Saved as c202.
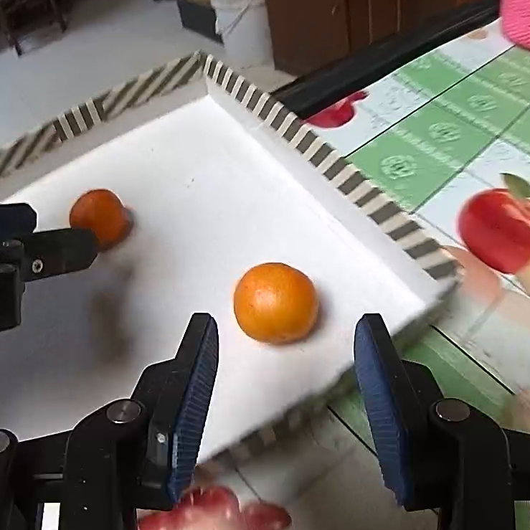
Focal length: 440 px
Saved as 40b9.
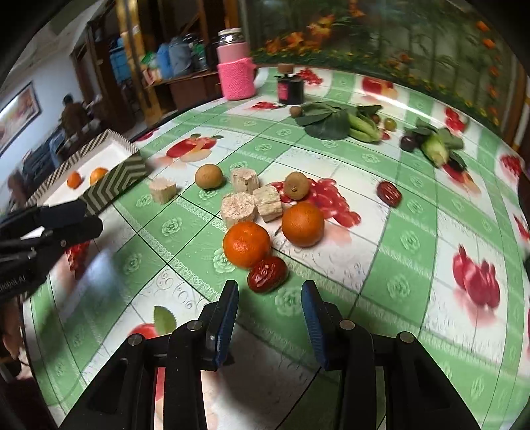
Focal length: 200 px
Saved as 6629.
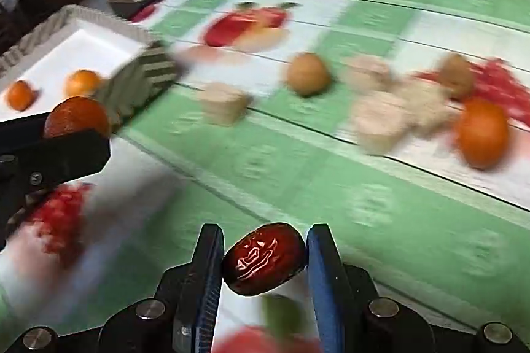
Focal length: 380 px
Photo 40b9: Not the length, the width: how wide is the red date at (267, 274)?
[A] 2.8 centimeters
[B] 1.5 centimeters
[A] 2.8 centimeters
